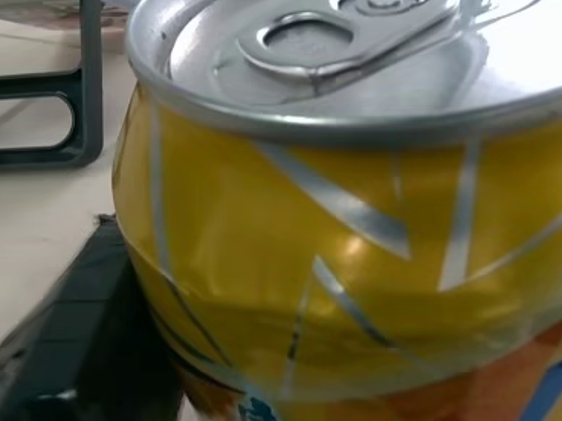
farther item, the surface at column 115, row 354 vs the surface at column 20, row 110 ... The surface at column 20, row 110
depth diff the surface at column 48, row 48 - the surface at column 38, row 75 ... 3.0 in
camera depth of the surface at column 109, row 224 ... 2.9 in
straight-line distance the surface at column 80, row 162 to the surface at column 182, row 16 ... 6.4 in
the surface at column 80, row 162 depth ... 8.7 in
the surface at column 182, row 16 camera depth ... 2.8 in
